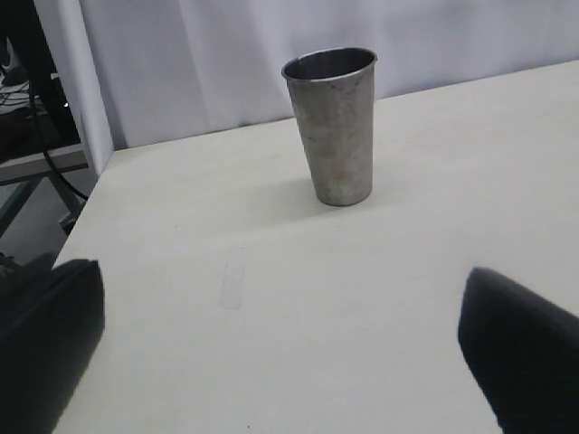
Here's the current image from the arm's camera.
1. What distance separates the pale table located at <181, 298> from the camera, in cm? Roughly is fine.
39 centimetres
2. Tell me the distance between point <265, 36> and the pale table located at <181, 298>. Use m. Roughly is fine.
0.39 metres
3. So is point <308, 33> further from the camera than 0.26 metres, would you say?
Yes
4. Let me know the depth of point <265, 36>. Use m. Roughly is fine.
0.62 metres
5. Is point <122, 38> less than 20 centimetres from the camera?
No
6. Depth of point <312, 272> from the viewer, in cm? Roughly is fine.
39 centimetres
